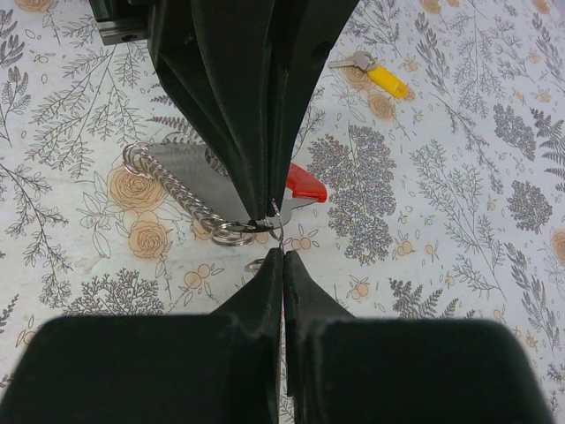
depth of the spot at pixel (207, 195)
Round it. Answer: Roughly 26 cm.
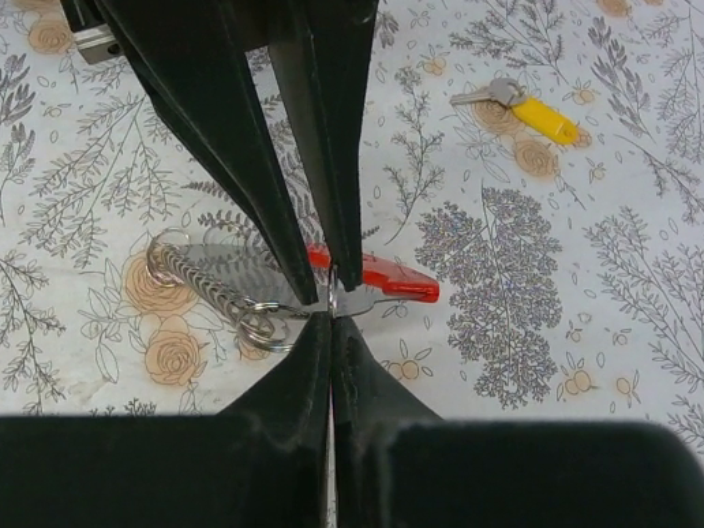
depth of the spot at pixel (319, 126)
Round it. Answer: Roughly 12 cm.
